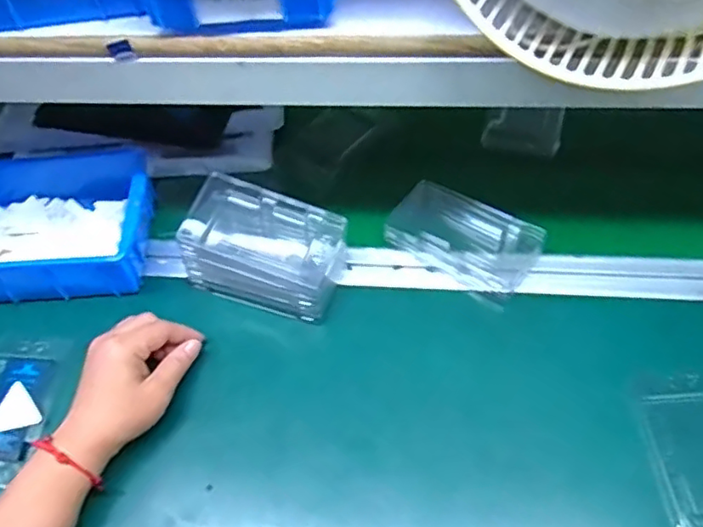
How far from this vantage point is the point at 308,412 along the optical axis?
19.79 inches

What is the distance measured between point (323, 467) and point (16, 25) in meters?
0.39

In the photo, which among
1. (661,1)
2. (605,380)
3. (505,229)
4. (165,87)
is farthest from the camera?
(505,229)

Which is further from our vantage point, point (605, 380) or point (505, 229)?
point (505, 229)

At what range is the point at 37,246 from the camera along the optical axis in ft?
1.92

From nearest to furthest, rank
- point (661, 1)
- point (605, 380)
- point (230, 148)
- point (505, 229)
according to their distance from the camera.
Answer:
1. point (661, 1)
2. point (605, 380)
3. point (505, 229)
4. point (230, 148)

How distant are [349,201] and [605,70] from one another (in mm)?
314

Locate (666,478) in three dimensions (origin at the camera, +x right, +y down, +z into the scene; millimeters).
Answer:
(227, 155, 454)

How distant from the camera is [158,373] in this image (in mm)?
473

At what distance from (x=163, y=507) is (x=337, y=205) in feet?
1.06

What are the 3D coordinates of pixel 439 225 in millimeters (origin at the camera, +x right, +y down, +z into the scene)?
(80, -35, 564)

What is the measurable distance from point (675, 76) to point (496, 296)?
0.810 feet

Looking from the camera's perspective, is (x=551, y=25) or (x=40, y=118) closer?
(x=551, y=25)

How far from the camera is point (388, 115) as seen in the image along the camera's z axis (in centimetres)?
63.7

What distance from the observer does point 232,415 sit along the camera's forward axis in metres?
0.50

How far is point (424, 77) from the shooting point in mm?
443

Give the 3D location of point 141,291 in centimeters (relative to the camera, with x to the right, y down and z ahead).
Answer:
(-19.5, 2.6, 55.9)

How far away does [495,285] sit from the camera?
0.54 meters

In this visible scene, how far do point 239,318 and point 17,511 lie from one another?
22.1cm

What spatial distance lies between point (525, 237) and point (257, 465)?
30.2cm

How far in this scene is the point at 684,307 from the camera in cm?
53.0

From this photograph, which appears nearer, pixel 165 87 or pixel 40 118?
pixel 165 87

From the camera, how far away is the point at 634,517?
0.44 metres
